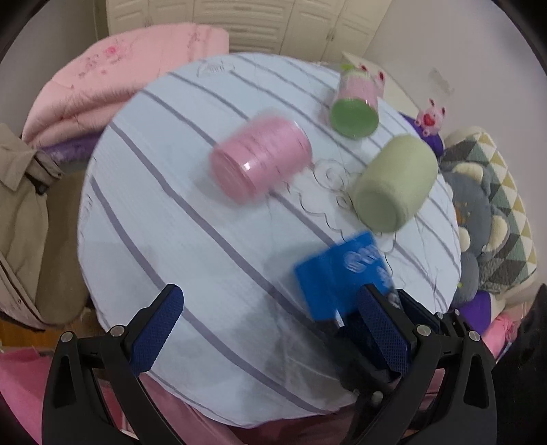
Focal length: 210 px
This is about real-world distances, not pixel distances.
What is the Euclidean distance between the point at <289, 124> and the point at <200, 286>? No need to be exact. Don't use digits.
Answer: fourteen centimetres
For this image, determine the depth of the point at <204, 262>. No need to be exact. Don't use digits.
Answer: sixteen centimetres
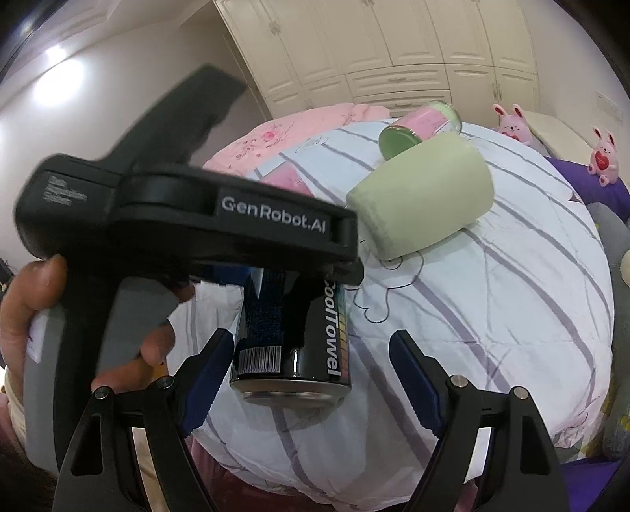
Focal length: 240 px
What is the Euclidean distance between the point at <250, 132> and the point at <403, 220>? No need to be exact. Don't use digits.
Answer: one hundred fifty-eight centimetres
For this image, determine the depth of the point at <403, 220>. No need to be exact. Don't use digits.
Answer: fifteen centimetres
